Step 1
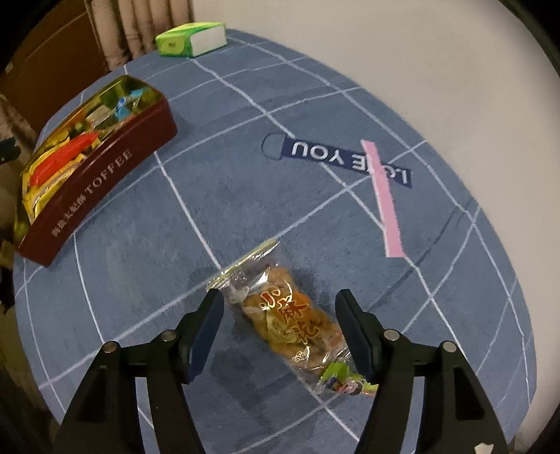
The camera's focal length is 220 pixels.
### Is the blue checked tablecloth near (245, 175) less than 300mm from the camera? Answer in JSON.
{"value": true}

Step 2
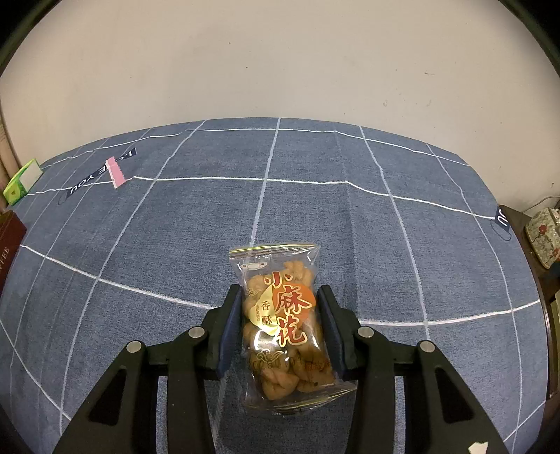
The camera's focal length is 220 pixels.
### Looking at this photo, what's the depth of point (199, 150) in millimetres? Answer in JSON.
{"value_mm": 241}

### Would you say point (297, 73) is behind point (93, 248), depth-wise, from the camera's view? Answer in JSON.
{"value": true}

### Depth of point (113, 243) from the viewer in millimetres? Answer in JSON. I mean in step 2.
{"value_mm": 152}

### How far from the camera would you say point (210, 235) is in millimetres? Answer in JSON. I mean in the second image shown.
{"value_mm": 157}

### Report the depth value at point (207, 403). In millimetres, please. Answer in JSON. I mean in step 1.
{"value_mm": 113}

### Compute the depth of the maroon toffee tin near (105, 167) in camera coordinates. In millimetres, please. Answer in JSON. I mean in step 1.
{"value_mm": 150}

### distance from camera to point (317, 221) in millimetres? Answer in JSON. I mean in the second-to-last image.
{"value_mm": 168}

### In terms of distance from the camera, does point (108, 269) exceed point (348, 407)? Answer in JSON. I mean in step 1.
{"value": true}

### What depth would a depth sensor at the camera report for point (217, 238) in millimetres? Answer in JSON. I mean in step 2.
{"value_mm": 156}

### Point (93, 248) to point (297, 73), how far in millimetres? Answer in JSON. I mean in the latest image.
{"value_mm": 336}

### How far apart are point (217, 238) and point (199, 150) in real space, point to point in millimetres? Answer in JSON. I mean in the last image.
{"value_mm": 149}

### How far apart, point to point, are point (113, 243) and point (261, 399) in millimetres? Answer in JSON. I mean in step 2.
{"value_mm": 172}

